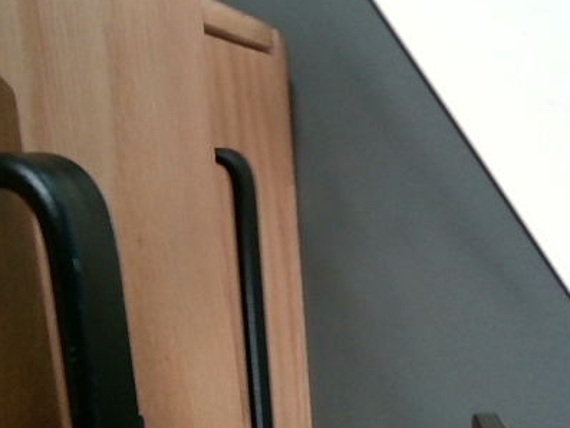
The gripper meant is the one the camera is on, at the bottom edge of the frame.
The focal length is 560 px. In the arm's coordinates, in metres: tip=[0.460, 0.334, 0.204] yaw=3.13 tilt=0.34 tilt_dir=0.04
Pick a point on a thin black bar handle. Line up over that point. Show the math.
Thin black bar handle: at (231, 161)
Where the gripper would land: (440, 267)
Gap right in the picture ≈ -0.076 m
Gap up in the picture ≈ 0.073 m
Picture right, in the arm's axes = (cos(yaw), sin(yaw)) = (cos(3.13), sin(3.13)) = (-1.000, 0.012)
Picture up, in the arm's axes = (-sin(yaw), cos(yaw)) = (-0.012, -1.000)
Move = gap right × picture right + gap up × picture up = -0.076 × (-1.000, 0.012) + 0.073 × (-0.012, -1.000) = (0.075, -0.074) m
Target = tip + move = (0.460, 0.334) + (0.075, -0.074) = (0.535, 0.260) m
Distance to move = √(0.075² + (-0.074)²) = 0.105 m
Lined up before the move (within 0.02 m)? 0.105 ≥ 0.02, so no
